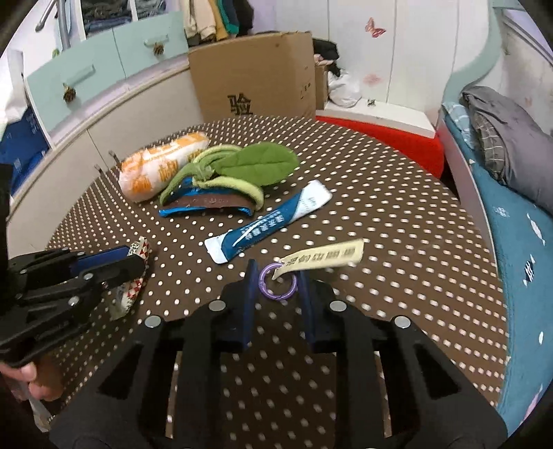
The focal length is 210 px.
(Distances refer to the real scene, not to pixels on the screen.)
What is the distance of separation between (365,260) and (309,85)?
878mm

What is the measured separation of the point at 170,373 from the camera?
0.054 m

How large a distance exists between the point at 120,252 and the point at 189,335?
12.3 cm

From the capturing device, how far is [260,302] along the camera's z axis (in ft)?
0.424

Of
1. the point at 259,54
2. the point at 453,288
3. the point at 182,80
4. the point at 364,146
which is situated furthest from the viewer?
the point at 182,80

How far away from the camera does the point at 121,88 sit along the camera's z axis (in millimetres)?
543

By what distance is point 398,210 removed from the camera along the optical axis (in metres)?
0.165

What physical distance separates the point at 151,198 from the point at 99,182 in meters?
0.159

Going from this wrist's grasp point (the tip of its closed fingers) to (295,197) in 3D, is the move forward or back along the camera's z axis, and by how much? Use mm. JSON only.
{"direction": "forward", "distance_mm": 42}

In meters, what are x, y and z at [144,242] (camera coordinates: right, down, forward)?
(-0.108, 0.024, 0.148)

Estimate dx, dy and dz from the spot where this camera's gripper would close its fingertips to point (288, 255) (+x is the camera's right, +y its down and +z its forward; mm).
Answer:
(6, -8, 14)

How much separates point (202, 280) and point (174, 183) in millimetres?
88

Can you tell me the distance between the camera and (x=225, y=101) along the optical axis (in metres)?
0.775

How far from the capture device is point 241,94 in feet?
2.379

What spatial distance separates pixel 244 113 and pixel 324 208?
75.7 centimetres

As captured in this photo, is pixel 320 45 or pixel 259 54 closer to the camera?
pixel 259 54

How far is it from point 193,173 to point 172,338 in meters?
0.132

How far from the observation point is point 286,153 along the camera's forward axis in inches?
6.37

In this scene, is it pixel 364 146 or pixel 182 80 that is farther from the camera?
pixel 182 80

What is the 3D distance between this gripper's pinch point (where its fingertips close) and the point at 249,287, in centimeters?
3.7

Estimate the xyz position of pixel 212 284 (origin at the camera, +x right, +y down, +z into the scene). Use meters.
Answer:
(-0.047, 0.051, 0.140)

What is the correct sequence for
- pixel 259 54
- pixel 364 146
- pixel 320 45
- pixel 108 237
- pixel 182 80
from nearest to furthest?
pixel 108 237
pixel 364 146
pixel 259 54
pixel 182 80
pixel 320 45

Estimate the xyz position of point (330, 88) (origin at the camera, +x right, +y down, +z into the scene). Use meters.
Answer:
(0.292, -0.685, 1.003)

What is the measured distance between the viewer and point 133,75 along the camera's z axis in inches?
22.08

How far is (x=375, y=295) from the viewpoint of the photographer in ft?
0.401

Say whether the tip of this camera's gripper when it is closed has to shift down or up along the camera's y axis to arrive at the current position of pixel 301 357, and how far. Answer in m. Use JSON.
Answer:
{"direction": "down", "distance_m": 0.048}

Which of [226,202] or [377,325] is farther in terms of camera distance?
[226,202]
